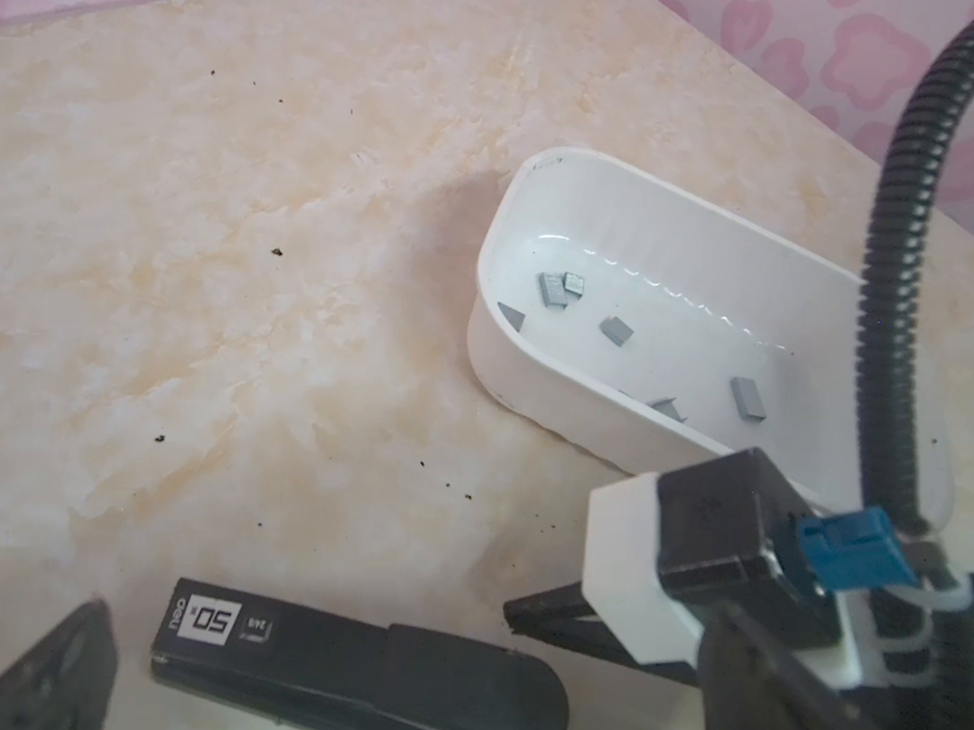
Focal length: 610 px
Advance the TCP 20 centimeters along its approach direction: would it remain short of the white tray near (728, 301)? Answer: Yes
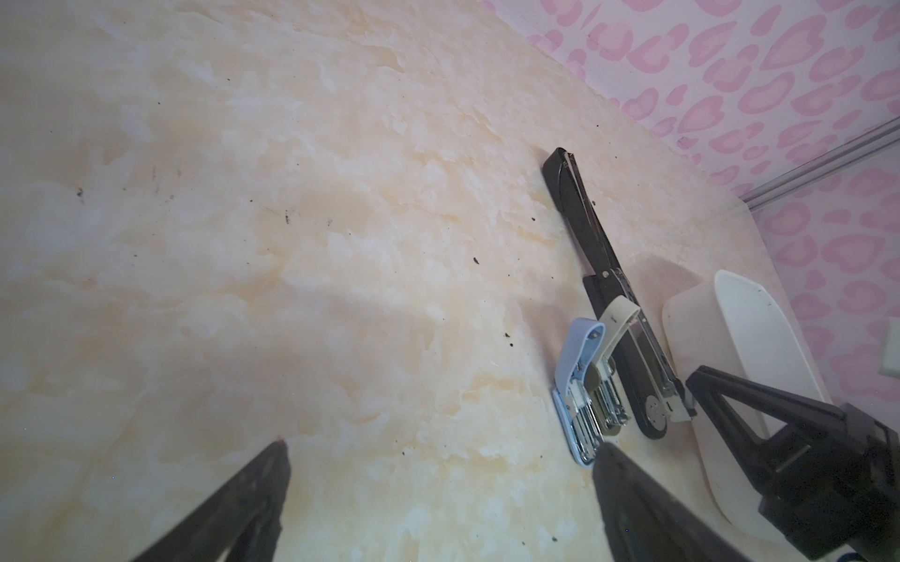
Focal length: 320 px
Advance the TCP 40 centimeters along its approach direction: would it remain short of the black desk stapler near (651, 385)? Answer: No
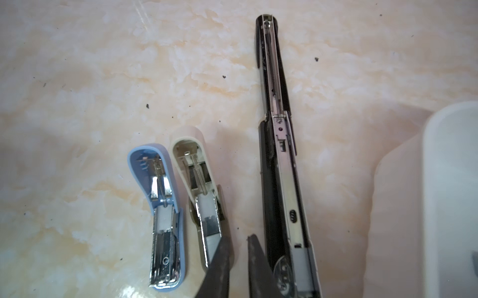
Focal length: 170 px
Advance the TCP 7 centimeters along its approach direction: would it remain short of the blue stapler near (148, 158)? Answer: No
